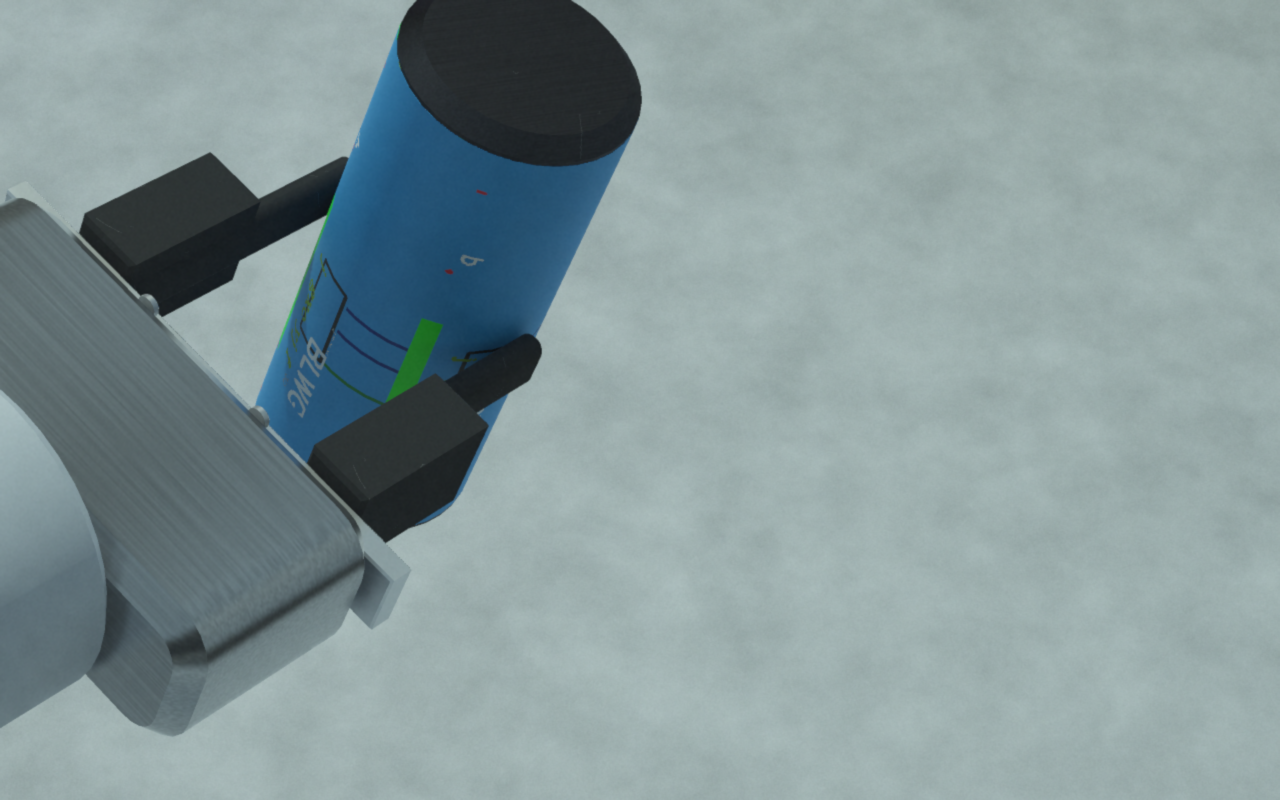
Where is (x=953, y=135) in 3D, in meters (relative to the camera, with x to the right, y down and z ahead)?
(0.185, -0.156, 1.811)

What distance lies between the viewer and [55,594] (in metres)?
0.566

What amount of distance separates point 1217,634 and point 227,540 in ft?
3.463

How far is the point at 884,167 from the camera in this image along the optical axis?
1792mm

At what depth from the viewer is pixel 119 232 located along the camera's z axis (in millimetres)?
638

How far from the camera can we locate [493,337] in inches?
26.08

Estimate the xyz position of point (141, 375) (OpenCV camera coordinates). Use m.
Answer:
(-0.099, -0.005, 0.607)

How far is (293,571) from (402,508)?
0.048 metres

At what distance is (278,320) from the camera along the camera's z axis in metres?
1.708

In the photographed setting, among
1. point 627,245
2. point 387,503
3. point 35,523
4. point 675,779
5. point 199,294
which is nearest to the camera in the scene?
point 35,523

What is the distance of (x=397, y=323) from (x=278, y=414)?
0.055 metres

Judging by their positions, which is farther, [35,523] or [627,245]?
[627,245]

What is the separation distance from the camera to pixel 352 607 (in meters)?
0.622

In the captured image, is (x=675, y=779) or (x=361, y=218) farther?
(x=675, y=779)

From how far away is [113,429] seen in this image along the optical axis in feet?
1.956

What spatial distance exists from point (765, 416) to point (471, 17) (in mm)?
1040

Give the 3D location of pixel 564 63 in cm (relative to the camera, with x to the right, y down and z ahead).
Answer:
(-1.6, -7.0, 63.5)

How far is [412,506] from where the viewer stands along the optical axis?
2.095ft

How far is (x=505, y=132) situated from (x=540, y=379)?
1.065 meters

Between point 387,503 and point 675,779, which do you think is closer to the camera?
point 387,503

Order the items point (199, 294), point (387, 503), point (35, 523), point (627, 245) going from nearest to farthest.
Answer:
point (35, 523) < point (387, 503) < point (199, 294) < point (627, 245)

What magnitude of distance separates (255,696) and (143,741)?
60mm

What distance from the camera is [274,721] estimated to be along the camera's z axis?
1530 mm
